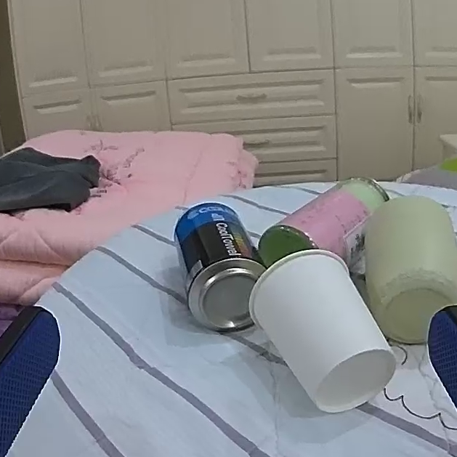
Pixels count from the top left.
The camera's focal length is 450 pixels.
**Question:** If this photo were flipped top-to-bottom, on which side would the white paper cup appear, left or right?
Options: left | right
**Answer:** right

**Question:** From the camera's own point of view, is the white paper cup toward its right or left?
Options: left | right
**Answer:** right

